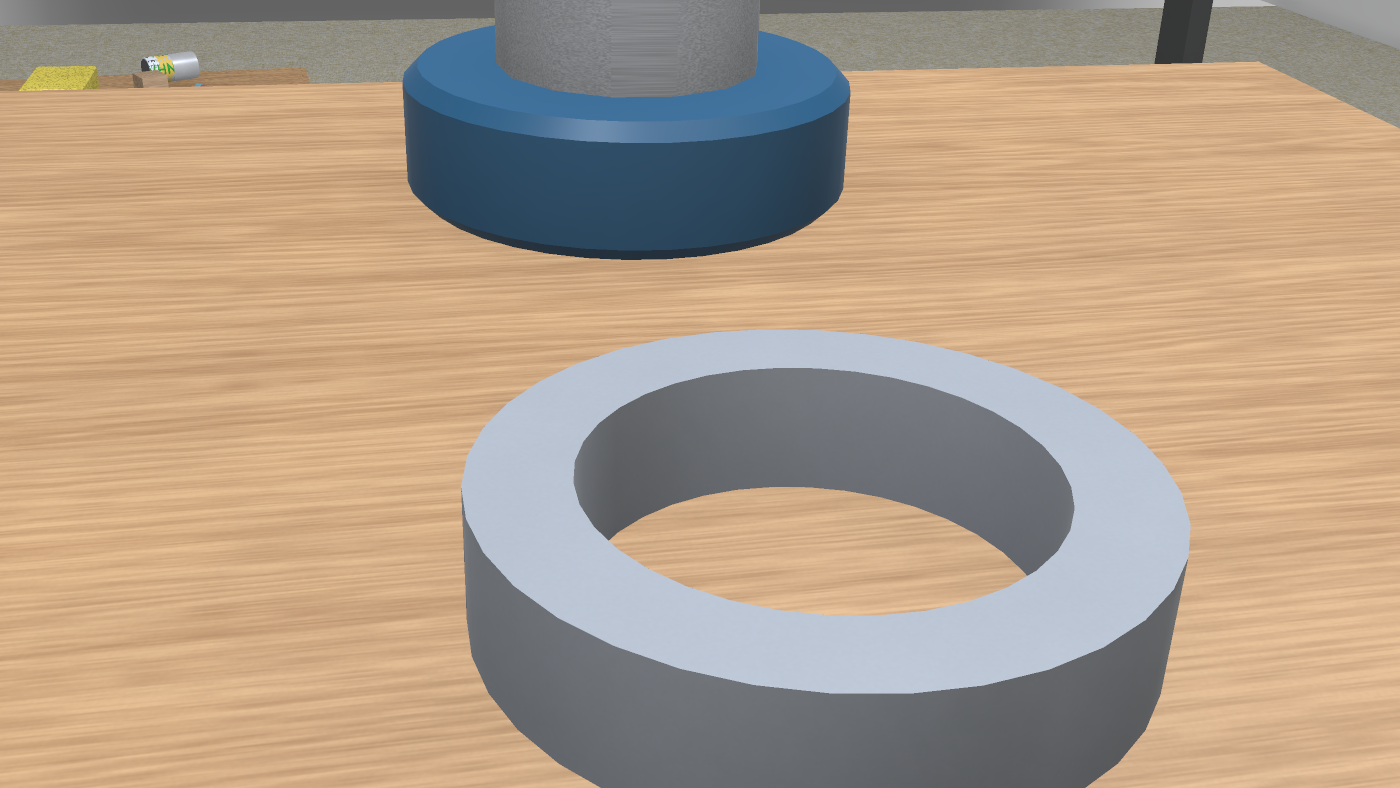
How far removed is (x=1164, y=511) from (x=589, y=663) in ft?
0.296

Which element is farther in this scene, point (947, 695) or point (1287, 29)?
point (1287, 29)

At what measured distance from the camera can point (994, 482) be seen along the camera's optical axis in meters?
0.260

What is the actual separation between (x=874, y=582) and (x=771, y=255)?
0.148 meters

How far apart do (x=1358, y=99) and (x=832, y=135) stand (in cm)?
405.8

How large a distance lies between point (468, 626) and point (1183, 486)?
136 millimetres

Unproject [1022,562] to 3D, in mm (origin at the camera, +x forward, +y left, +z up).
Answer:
(257, -54, -28)

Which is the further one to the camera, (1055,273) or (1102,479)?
(1055,273)

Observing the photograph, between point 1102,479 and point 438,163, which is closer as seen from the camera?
point 1102,479

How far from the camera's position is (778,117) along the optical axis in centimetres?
37.6

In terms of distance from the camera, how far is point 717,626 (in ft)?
0.650

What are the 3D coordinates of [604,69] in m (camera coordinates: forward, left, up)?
(0.379, 0.024, 0.080)

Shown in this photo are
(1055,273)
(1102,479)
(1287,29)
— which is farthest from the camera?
(1287,29)

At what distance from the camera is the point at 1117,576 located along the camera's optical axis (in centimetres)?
21.2

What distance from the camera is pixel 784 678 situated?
189mm

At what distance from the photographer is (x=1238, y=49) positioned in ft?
14.710

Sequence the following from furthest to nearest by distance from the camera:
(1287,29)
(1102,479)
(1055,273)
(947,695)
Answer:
1. (1287,29)
2. (1055,273)
3. (1102,479)
4. (947,695)

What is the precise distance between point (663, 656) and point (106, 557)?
111 millimetres

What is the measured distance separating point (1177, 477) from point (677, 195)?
140mm

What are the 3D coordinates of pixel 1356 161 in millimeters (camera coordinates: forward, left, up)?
(472, -202, 72)

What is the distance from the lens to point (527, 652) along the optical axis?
20.7 centimetres

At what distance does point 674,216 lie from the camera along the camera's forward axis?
0.371 m

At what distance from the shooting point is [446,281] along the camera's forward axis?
363 millimetres
